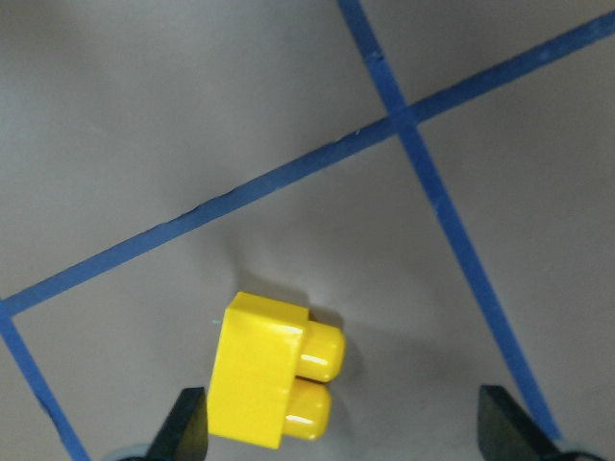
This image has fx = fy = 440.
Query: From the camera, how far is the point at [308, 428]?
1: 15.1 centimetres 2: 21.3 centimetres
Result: 2
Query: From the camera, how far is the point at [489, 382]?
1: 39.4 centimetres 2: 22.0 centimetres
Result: 2
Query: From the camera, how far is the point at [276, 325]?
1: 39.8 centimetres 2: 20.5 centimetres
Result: 2
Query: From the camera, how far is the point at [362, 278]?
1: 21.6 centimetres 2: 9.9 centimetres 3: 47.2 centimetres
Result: 1
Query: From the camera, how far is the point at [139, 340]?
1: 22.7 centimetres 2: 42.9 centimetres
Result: 1
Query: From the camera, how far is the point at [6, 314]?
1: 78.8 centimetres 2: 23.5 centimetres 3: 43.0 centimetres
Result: 2
